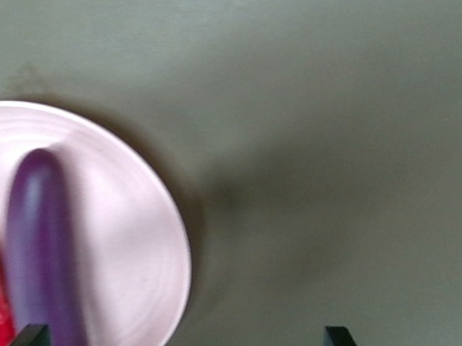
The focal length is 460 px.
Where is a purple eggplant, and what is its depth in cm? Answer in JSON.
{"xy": [41, 264], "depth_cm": 26.7}
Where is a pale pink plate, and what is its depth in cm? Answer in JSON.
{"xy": [133, 260], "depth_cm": 29.2}
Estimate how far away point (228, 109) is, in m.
0.272
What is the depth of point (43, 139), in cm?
26.8
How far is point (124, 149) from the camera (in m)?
0.258
